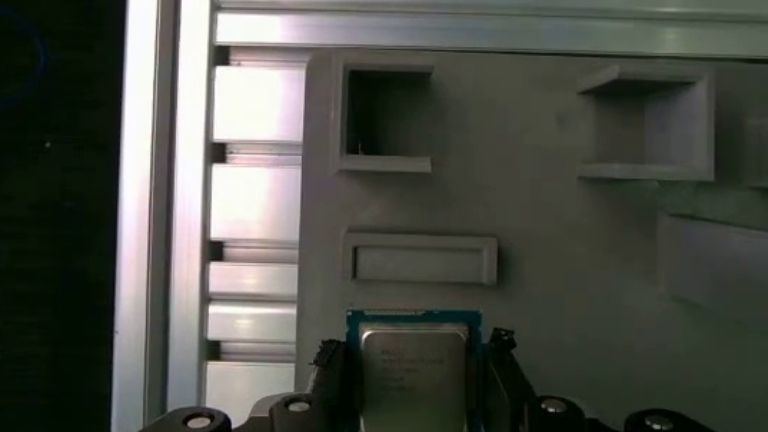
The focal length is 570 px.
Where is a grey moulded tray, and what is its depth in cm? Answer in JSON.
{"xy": [654, 110], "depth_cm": 21.5}
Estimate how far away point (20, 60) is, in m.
1.093
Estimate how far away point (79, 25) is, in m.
1.093
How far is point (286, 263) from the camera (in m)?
0.230
